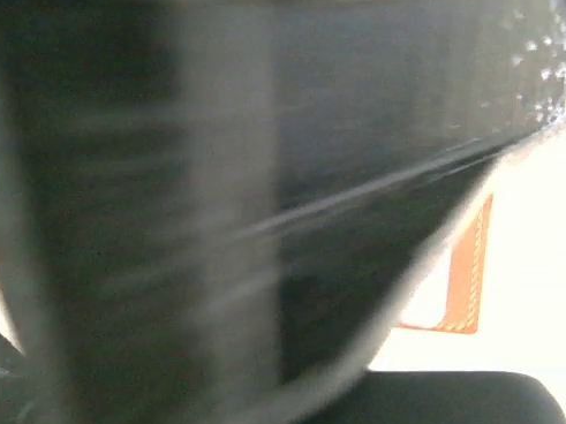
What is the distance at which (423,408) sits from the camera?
3.4 cm

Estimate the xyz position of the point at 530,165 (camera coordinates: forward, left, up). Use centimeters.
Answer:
(17.4, -8.2, 1.5)

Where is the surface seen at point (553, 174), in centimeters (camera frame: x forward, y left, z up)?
(17.4, -8.9, 1.2)

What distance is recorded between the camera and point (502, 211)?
0.17m

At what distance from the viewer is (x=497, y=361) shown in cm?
18.1

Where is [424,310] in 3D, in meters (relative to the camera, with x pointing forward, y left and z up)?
(0.175, -0.048, -0.034)

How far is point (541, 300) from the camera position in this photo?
0.588 feet

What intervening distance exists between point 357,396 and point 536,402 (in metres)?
0.01

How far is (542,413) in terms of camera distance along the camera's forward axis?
0.04 meters

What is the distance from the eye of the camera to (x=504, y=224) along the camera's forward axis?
17.6 cm

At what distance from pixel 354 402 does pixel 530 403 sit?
1.2 cm

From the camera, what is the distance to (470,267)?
0.578ft

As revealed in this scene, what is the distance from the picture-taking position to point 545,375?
18.2 cm

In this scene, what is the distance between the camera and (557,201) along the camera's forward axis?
0.17 metres
